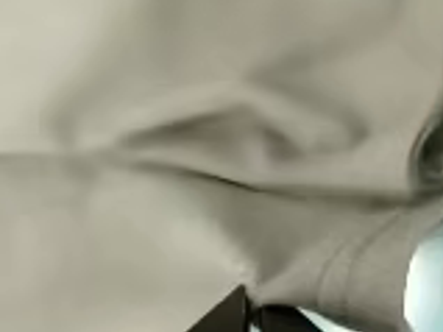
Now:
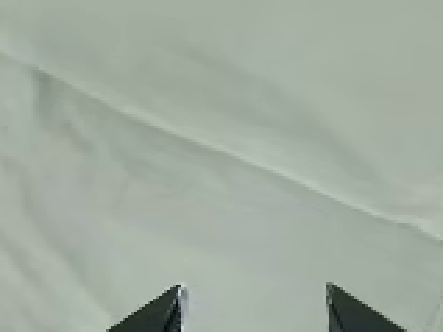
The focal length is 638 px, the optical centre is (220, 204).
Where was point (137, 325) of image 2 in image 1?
on the gripper
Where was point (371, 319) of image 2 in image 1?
on the gripper
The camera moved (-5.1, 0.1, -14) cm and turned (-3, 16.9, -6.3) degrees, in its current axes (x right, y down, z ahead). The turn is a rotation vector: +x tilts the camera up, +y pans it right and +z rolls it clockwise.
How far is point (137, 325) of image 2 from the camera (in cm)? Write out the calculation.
Same point in image 1: it moves with the camera, so can't triangulate
Estimated depth ~ 13.9 cm
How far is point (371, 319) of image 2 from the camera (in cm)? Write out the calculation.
Same point in image 1: it moves with the camera, so can't triangulate
Estimated depth ~ 14.0 cm
